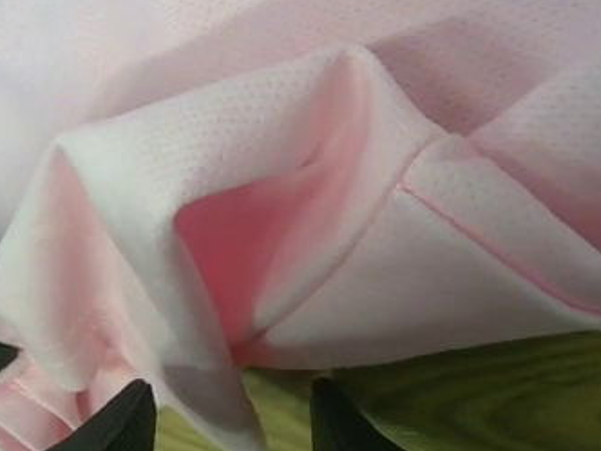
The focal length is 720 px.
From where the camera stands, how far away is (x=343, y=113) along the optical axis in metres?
0.106

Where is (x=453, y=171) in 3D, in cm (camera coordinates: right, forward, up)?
(1.9, 9.2, 0.7)

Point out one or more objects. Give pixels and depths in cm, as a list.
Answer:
- crumpled pink cloth [216, 297]: 12.6 cm

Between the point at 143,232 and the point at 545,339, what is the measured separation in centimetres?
6.8

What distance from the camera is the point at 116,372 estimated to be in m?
0.186

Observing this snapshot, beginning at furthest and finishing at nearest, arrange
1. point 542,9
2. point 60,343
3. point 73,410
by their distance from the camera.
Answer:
1. point 73,410
2. point 60,343
3. point 542,9

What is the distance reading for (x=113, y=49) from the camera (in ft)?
0.481

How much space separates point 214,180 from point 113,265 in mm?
57

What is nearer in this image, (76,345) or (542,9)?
(542,9)

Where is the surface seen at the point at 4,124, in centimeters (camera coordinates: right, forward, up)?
(-7.3, 17.4, 2.5)

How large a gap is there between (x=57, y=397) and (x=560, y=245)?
0.518ft

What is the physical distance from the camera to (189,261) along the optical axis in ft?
0.386

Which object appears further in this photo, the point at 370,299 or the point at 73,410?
the point at 73,410

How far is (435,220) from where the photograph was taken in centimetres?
9.3

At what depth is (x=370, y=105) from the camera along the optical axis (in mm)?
102

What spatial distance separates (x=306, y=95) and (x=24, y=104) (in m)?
0.093

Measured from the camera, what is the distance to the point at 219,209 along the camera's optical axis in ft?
0.371

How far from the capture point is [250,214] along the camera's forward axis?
11.5cm
